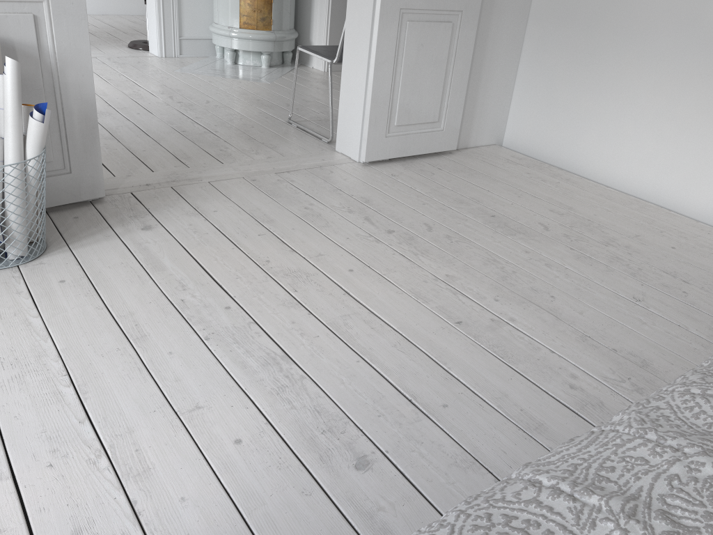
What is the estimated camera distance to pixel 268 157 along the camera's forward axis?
10.6 ft

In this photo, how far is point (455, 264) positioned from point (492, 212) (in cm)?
62

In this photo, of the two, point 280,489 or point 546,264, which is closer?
point 280,489

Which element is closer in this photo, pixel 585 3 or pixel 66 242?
pixel 66 242

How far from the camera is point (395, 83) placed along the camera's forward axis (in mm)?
3130

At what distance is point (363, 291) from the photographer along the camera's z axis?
2059 millimetres

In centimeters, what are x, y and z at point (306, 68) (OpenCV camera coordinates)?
(-46, -177, 557)

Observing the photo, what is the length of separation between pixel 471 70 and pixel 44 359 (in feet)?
8.98

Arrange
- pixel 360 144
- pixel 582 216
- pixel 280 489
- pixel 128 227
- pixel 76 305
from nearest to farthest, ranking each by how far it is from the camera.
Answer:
pixel 280 489 → pixel 76 305 → pixel 128 227 → pixel 582 216 → pixel 360 144

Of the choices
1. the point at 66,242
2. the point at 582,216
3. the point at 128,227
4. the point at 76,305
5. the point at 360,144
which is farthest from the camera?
the point at 360,144

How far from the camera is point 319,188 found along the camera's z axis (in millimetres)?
2887

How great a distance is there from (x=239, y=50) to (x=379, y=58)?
277 cm

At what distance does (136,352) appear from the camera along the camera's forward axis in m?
1.67

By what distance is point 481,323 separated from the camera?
1941 millimetres

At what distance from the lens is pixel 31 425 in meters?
1.38

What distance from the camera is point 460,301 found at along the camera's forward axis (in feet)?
6.74

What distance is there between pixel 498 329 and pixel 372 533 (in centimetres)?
88

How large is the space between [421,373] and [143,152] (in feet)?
6.84

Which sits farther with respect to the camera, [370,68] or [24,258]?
[370,68]

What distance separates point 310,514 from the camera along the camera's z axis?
1.24m

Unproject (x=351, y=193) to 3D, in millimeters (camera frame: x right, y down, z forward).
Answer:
(-24, -334, 2865)

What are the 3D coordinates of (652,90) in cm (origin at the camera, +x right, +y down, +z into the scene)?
(147, -87, 307)

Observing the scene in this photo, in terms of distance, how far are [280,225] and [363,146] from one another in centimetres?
92
